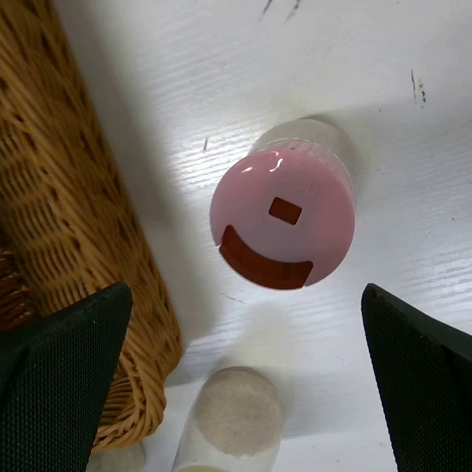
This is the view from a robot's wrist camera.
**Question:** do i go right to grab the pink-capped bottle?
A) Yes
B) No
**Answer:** A)

